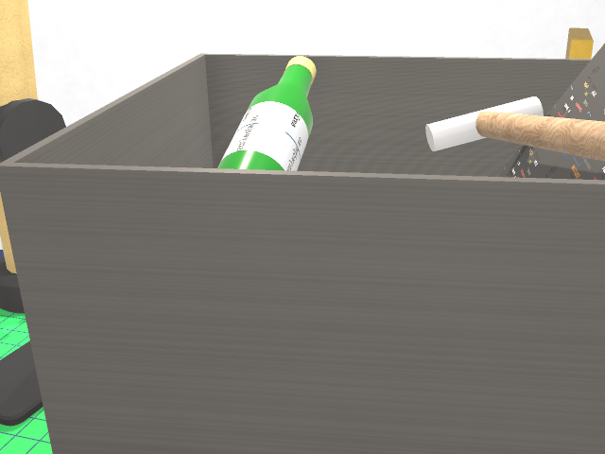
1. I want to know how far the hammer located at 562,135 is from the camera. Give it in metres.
0.468 meters.
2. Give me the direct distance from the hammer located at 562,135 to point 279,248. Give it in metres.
roughly 0.220 meters
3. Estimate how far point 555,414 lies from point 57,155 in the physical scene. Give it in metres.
Around 0.343 meters.
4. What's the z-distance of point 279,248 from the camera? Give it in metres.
About 0.387 meters from the camera.
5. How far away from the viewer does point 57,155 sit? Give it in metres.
About 0.447 meters from the camera.
